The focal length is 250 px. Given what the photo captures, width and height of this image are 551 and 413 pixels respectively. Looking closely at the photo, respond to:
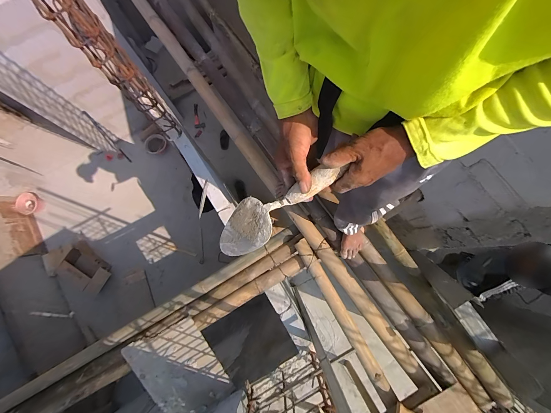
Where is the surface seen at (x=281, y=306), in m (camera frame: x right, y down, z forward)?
(0.031, 0.488, 1.249)

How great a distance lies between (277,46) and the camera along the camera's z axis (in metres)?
0.330

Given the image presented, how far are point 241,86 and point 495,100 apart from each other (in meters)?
1.316

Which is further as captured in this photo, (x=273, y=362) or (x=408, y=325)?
(x=273, y=362)

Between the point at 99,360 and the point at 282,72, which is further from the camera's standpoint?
the point at 99,360

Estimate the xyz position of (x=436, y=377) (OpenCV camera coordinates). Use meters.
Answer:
(0.639, 0.677, 0.998)

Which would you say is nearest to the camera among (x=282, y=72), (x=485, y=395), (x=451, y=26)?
(x=451, y=26)

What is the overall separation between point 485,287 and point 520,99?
80.11 inches

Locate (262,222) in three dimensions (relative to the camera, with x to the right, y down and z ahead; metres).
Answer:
(-0.019, 0.024, 0.386)

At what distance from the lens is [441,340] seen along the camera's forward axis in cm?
105.4

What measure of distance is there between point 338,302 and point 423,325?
36.8cm

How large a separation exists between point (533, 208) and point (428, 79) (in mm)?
888

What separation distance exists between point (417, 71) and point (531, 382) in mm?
1078

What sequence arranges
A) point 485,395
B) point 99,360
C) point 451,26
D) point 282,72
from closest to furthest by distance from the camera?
point 451,26 < point 282,72 < point 485,395 < point 99,360

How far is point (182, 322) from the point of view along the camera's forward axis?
3.926ft

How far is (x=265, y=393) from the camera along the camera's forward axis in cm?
111.0

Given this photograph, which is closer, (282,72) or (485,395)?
(282,72)

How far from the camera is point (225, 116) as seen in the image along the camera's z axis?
4.352 ft

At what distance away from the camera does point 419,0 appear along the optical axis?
0.565ft

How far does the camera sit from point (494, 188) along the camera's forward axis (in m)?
0.858

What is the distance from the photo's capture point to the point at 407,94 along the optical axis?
245 millimetres

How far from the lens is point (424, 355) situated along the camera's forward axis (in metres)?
1.028

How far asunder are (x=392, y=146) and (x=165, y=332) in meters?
1.278
